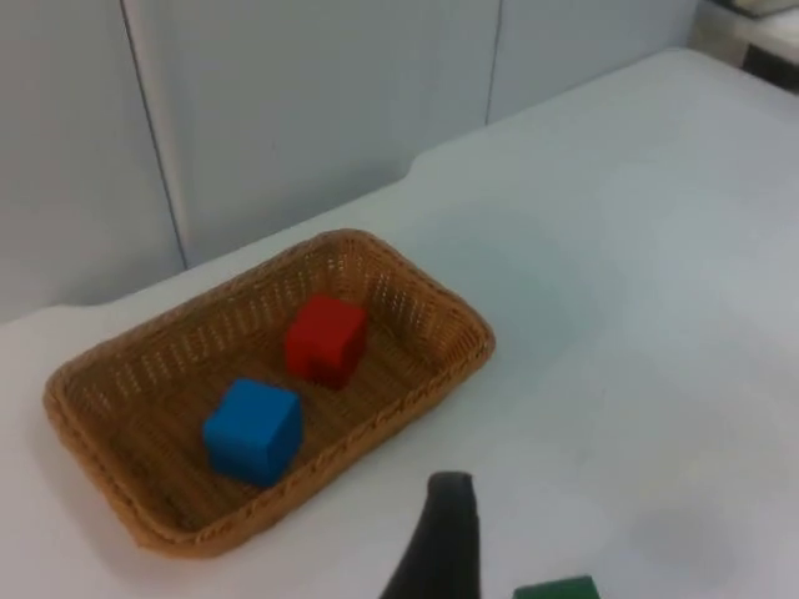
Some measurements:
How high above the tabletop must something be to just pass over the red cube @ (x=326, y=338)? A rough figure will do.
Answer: roughly 63 millimeters
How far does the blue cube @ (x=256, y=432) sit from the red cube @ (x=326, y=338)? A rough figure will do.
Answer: roughly 99 millimeters
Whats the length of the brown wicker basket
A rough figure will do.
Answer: roughly 290 millimeters
